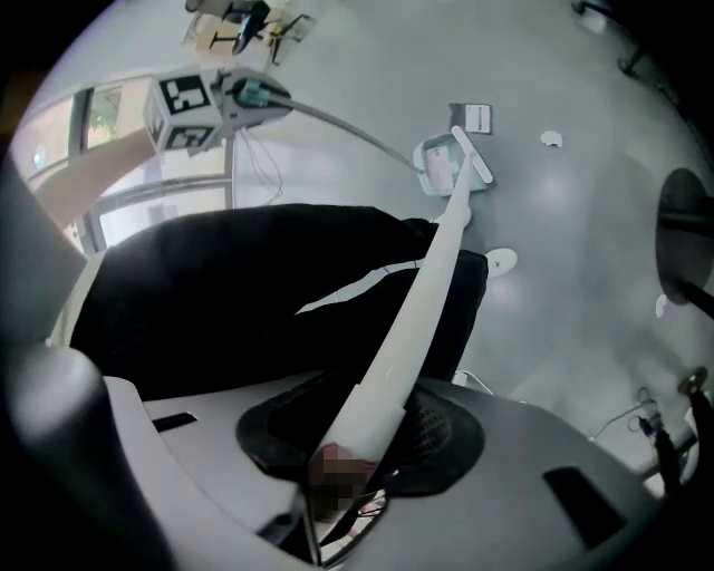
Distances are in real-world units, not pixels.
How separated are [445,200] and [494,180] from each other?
22.1cm

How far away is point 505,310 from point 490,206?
17.69 inches

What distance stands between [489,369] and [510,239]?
0.664 meters

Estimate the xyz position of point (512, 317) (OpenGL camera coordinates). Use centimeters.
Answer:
(67.7, -14.0, -59.3)

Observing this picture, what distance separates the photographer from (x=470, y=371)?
0.788 metres

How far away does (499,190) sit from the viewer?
49.6 cm

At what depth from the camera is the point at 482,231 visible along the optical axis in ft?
1.939

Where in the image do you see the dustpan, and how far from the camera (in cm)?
(436, 167), 61.6 cm

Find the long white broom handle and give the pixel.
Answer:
(394, 375)

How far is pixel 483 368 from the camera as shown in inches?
28.88

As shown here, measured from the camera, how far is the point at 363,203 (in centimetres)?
90.9

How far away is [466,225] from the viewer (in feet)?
2.059

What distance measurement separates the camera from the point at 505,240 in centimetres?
54.1

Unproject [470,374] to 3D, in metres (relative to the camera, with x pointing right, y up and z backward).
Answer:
(0.619, -0.498, -0.788)

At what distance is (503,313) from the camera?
24.31 inches
